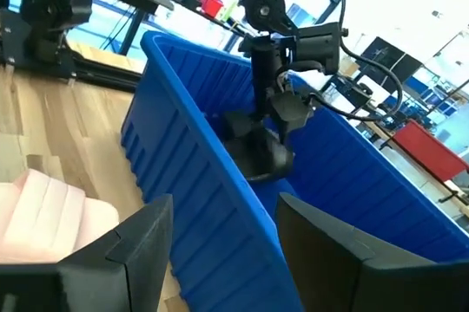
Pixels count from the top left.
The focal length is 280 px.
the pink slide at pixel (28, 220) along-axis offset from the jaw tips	0.153 m
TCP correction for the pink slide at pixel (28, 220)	Left: 0.189 m, down: 0.108 m
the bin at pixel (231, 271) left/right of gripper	Right
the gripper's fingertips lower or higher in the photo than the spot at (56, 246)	Higher
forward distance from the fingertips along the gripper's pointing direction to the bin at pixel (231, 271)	0.144 m
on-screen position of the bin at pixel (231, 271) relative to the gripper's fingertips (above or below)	Below
